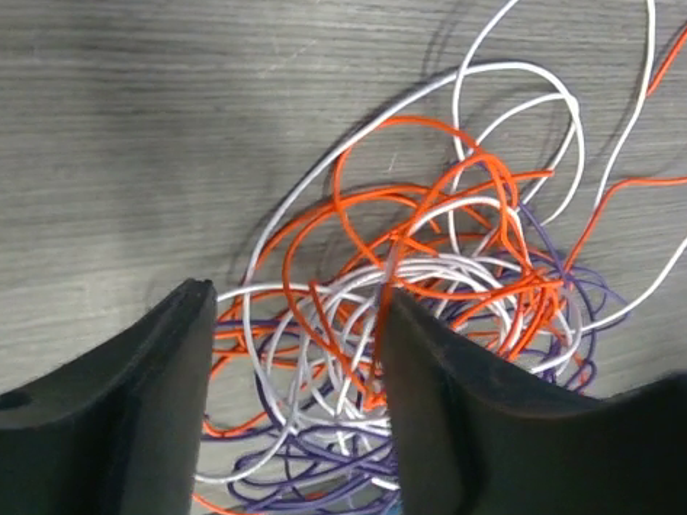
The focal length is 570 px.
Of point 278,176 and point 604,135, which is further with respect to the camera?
point 604,135

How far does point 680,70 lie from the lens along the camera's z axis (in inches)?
8.23

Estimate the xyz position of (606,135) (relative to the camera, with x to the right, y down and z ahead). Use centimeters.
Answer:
(9.8, -4.6, 21.6)

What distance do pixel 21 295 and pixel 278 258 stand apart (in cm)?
7.6

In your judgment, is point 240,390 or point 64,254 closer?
point 64,254

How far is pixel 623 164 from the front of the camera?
0.765ft

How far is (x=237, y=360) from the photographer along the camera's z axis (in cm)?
20.9

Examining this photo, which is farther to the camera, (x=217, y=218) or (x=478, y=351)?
(x=217, y=218)

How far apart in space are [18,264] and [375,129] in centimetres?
10.5

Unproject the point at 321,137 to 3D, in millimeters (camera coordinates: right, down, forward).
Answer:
(-6, -34, 160)

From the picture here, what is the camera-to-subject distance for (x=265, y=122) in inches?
5.88

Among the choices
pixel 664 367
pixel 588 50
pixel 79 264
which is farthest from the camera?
pixel 664 367

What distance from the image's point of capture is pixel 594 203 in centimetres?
24.3

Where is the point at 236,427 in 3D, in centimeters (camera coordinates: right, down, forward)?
(-4.5, 7.0, 23.7)

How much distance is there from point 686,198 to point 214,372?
0.746ft

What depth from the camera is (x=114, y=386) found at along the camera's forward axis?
0.252 ft

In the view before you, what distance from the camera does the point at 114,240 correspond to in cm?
15.3

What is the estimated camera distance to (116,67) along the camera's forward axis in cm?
12.3

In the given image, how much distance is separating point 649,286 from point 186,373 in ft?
0.932

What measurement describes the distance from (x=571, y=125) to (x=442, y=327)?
0.127m

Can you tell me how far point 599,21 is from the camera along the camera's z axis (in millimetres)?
177

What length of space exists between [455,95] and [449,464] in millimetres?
119

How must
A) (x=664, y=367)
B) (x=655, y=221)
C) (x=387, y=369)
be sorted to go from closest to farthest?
(x=387, y=369)
(x=655, y=221)
(x=664, y=367)
